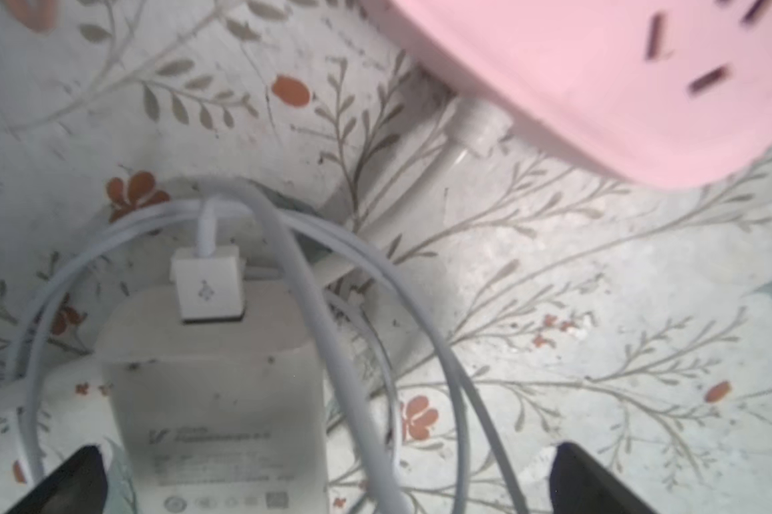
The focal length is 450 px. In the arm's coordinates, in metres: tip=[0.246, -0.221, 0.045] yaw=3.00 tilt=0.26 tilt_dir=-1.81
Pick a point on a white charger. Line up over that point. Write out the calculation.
White charger: pixel (220, 423)
Spot straight below the gripper: (322, 455)
Error right in the picture: about -0.021 m
Error up in the picture: about 0.009 m
Picture right, in the arm's axes = (cos(yaw), sin(yaw)) = (cos(3.00), sin(3.00)) = (-0.990, 0.141)
Picture up, in the arm's axes = (-sin(yaw), cos(yaw)) = (-0.141, -0.990)
Move = error right * picture right + error up * picture up = -0.021 * (-0.990, 0.141) + 0.009 * (-0.141, -0.990) = (0.020, -0.012) m
Target = tip + move = (0.246, -0.221) + (0.020, -0.012) = (0.266, -0.233) m
Length of the move = sqrt(0.020^2 + (-0.012)^2) = 0.023 m
Lined up already (within 0.02 m)? 0.023 >= 0.02, so no
